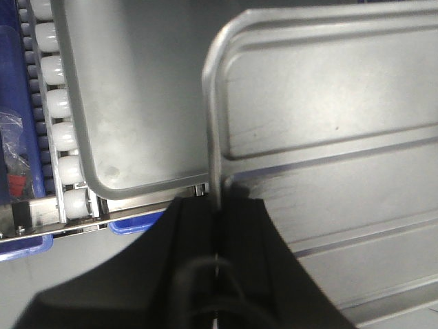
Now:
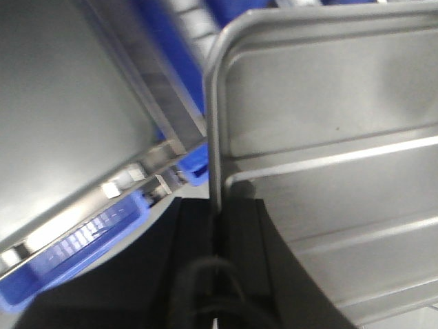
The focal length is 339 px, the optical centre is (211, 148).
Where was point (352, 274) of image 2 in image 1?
[352, 274]
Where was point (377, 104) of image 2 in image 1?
[377, 102]
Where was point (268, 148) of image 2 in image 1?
[268, 147]
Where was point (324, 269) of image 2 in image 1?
[325, 268]
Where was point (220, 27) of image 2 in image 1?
[219, 28]
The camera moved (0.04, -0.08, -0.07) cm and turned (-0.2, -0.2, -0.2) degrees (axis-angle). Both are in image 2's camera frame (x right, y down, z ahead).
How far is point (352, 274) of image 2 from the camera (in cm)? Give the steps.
Same point in image 1: (352, 274)
Lens distortion: small
Without the rotation = (352, 274) rotated by (0.2, 0.2, 0.2) degrees = (353, 273)
Parallax in x = 353 - 352 = 1 px, too small to triangulate
Estimated depth ~ 16.2 cm
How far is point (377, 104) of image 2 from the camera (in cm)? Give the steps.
Same point in image 1: (377, 102)
Lens distortion: small
Without the rotation = (377, 102) rotated by (0.2, 0.2, 0.2) degrees = (379, 101)
Parallax in y = 101 - 104 = -3 px, too small to triangulate
Estimated depth ~ 13.6 cm
